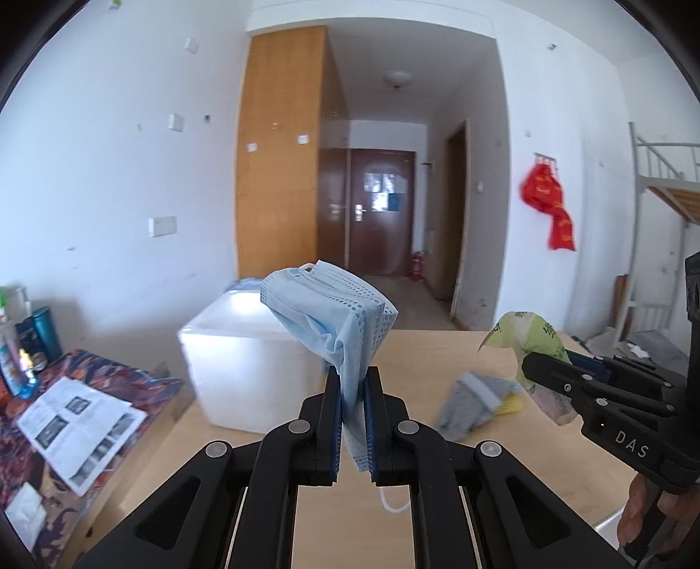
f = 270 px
**Depth ordering question: the tissue pack located at column 525, row 337 in front of the wooden table located at column 429, row 350 relative to the camera?**
yep

**Looking at this photo, would you say the wooden wardrobe located at column 280, row 175 is nearer to the camera than the white foam box located at column 250, row 368?**
nope

**How far away does point column 211, row 191 sit from the point where this was shot? No need to be exact.**
~134 centimetres

**How far apart, point to point, are the wooden wardrobe located at column 280, row 175 and the tissue pack located at column 525, row 337? No need to be exact.**
~178 centimetres

